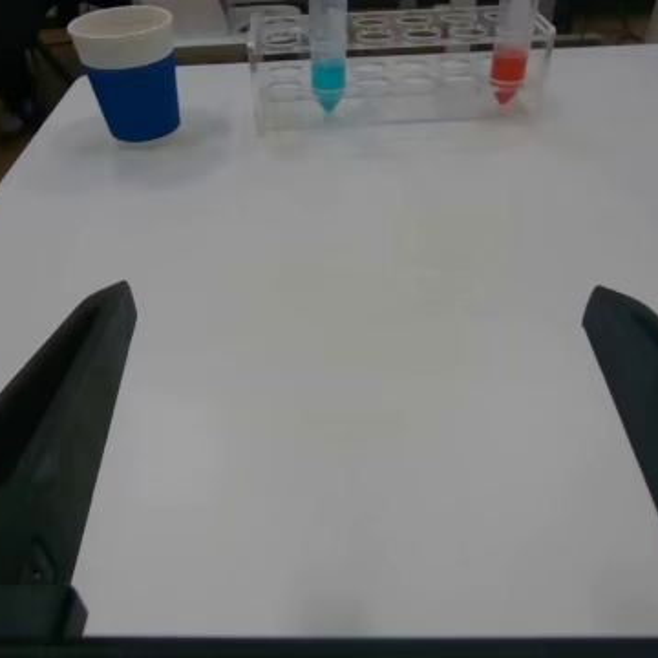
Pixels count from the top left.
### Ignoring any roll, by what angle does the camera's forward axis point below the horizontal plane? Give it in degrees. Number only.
44

